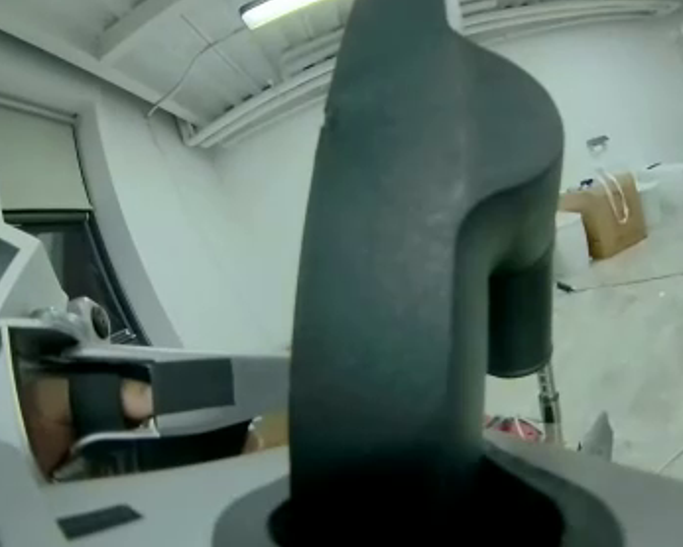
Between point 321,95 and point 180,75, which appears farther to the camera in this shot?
point 321,95

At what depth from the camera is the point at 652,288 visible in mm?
1197

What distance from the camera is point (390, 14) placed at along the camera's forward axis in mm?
72

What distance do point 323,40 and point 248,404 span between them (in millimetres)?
3031

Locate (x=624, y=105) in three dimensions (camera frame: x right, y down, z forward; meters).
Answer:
(3.228, -2.121, 2.219)

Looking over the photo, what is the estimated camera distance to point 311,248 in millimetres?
70

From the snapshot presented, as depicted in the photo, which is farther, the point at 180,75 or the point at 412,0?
the point at 180,75

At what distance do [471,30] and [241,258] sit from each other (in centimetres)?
311.1

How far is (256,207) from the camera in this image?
9.965 ft

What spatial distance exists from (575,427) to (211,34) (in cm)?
323.7

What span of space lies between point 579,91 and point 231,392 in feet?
13.287

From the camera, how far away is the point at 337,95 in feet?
0.241

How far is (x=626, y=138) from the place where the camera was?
2.277 metres

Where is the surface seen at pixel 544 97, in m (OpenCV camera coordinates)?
(0.051, -0.049, 0.060)

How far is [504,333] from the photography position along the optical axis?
0.099 m

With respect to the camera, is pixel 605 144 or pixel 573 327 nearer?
pixel 573 327

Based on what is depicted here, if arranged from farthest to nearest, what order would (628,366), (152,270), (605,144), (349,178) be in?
(605,144)
(152,270)
(628,366)
(349,178)

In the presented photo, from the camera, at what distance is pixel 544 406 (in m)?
0.423

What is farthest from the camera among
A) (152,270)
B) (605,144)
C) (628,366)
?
(605,144)

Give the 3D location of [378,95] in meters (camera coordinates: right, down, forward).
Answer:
(0.007, -0.045, 0.068)

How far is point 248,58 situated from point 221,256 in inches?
67.95

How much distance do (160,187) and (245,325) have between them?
3.959ft

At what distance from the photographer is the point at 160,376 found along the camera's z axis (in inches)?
4.02
